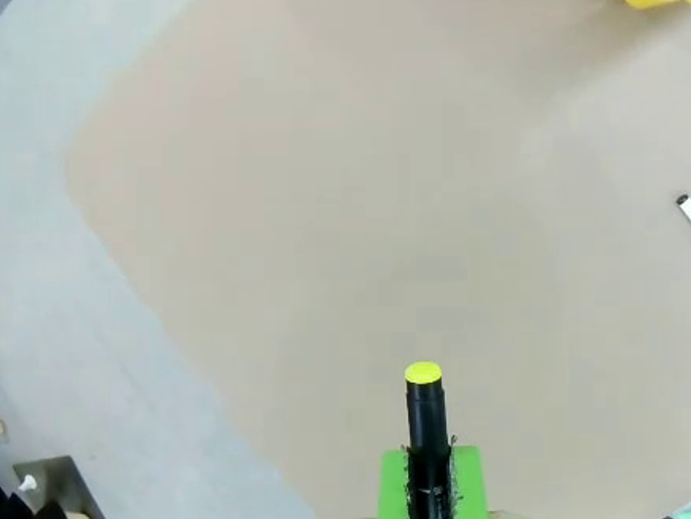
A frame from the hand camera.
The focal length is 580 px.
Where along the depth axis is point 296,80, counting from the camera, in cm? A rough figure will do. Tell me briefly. Point 296,80 appears at a camera distance of 43 centimeters.
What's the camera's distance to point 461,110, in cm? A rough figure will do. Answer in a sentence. The distance between the camera and point 461,110 comes out to 40 centimeters.
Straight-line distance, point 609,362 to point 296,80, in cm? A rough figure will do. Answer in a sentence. A string stretched from point 609,362 to point 296,80 would measure 33 centimeters.
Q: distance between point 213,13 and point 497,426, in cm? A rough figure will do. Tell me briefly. Point 213,13 and point 497,426 sit about 41 centimeters from each other.
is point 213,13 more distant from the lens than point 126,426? nope
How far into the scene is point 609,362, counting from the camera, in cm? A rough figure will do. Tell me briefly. Point 609,362 is at a depth of 41 centimeters.
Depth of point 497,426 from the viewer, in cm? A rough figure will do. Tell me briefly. From the lens, point 497,426 is about 44 centimeters away.
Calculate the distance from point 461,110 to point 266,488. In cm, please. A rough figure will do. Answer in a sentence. Measured in 3D, the distance from point 461,110 to point 266,488 is 143 centimeters.
